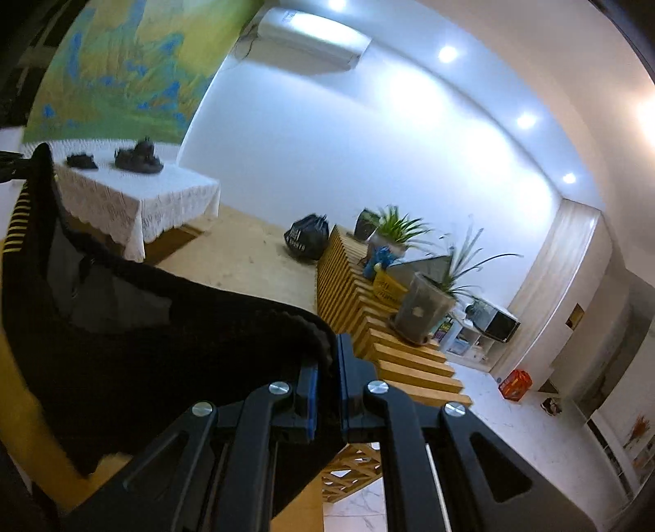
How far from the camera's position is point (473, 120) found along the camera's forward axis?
1.661 m

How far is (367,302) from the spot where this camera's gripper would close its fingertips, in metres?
0.576

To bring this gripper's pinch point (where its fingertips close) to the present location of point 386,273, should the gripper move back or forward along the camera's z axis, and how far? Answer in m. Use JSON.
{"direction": "forward", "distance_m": 0.588}

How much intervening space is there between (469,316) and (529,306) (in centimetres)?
77.0

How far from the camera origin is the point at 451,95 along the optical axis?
1.578 m

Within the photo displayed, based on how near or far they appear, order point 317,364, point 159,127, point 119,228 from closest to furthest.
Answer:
point 317,364 → point 119,228 → point 159,127

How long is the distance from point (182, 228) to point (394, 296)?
3.934 feet

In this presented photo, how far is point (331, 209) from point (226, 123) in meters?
1.118

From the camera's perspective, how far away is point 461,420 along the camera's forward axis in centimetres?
5.8

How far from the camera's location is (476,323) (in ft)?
7.836

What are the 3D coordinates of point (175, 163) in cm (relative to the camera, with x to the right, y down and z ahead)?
(-126.0, -88.9, 164.4)

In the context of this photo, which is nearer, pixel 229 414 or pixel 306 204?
pixel 229 414

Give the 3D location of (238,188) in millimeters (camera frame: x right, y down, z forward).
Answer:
(-723, -672, 1837)

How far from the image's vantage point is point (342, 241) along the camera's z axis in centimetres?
127.4

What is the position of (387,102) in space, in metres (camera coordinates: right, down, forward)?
(0.452, -1.332, 1.619)

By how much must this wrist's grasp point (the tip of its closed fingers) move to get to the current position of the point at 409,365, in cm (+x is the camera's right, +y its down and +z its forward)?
(17.6, 16.9, 38.3)

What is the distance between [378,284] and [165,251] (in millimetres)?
1034

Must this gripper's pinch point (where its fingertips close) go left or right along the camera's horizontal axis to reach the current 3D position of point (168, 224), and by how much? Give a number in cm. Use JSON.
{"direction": "left", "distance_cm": 60.8}

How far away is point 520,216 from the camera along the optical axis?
201.0cm

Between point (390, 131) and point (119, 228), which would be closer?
point (119, 228)

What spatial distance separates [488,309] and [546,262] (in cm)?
92.7

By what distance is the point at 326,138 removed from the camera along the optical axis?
172.4 centimetres

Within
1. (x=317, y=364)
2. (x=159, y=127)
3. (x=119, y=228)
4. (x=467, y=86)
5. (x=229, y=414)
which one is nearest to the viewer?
(x=229, y=414)

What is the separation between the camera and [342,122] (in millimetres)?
1677

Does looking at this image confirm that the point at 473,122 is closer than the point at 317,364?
No

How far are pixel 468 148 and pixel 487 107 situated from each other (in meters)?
0.511

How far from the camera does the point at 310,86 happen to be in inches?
61.09
